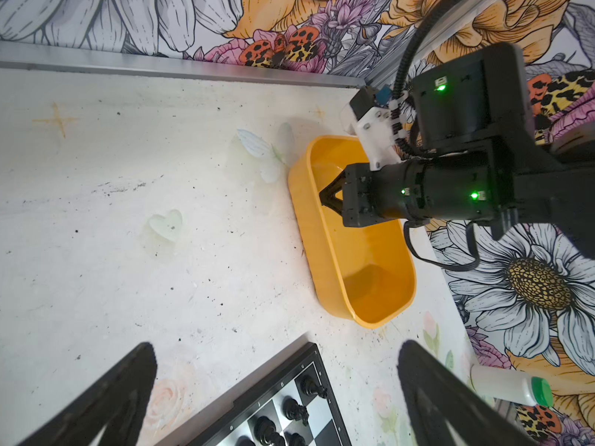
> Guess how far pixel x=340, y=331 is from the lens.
That's 370 millimeters.
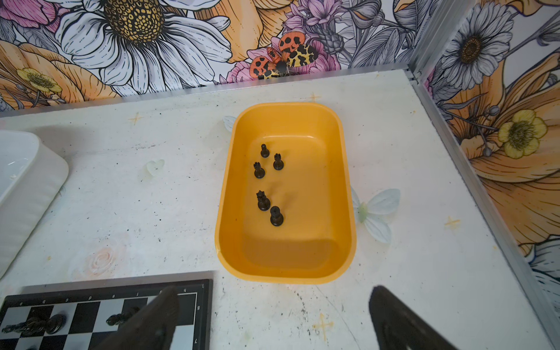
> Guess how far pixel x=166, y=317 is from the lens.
That's 82 millimeters.
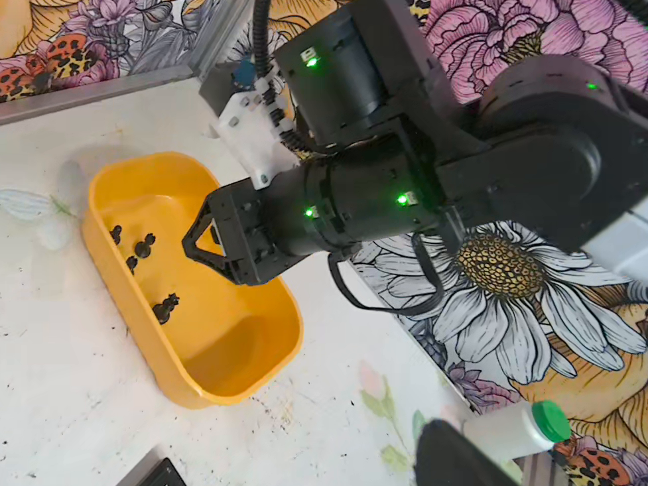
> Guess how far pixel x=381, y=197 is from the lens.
That's 260 millimeters.
